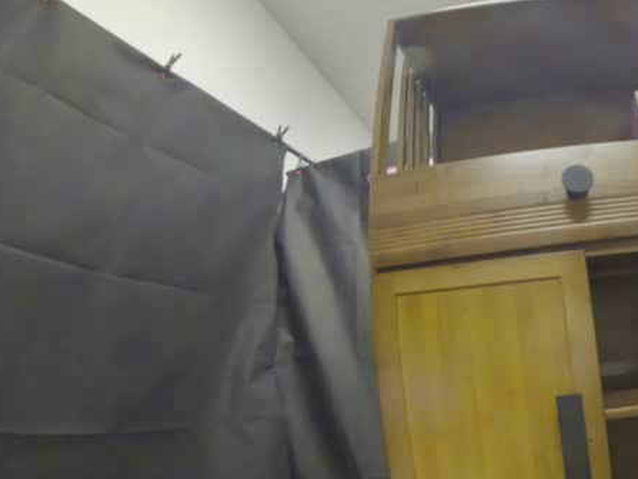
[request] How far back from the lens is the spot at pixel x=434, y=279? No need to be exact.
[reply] Maybe 63cm.
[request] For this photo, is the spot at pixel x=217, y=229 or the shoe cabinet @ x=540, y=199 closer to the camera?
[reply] The shoe cabinet @ x=540, y=199 is nearer.
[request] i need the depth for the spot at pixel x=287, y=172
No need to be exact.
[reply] Approximately 205cm.
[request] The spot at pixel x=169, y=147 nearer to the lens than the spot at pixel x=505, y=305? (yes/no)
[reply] No.
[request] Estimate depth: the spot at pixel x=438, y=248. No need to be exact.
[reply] The camera is 64cm from the spot at pixel x=438, y=248.
